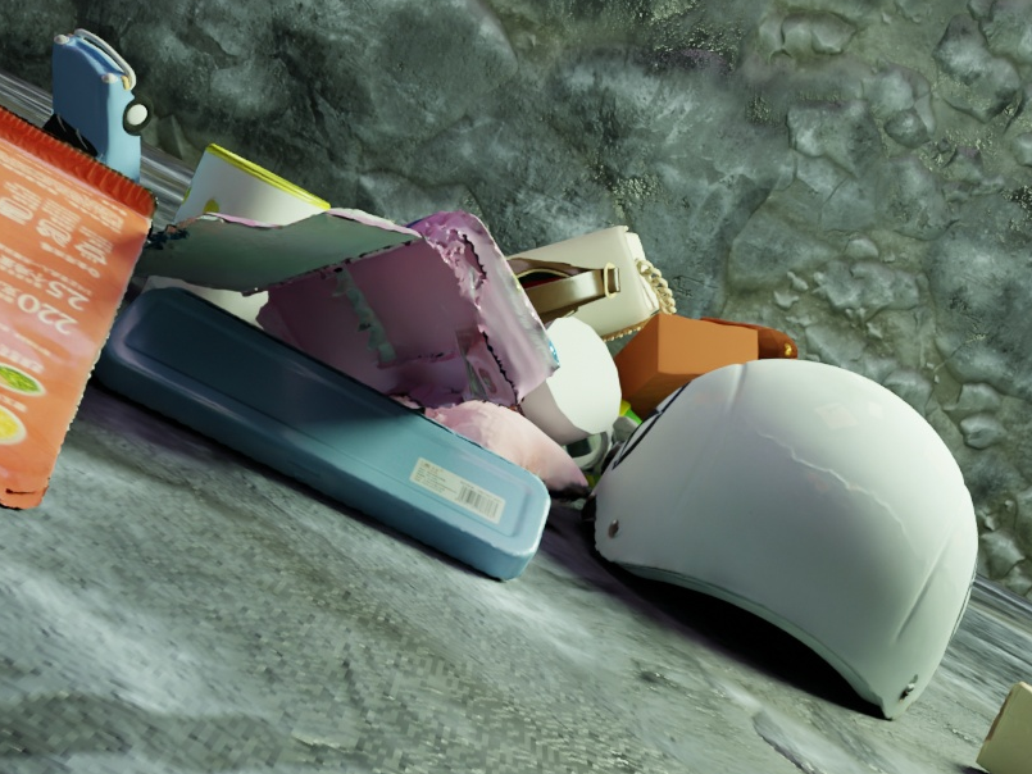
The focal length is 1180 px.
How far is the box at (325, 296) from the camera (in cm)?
55.5
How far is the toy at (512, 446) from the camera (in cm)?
67.4
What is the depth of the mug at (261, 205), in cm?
74.3
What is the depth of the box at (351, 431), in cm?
54.5
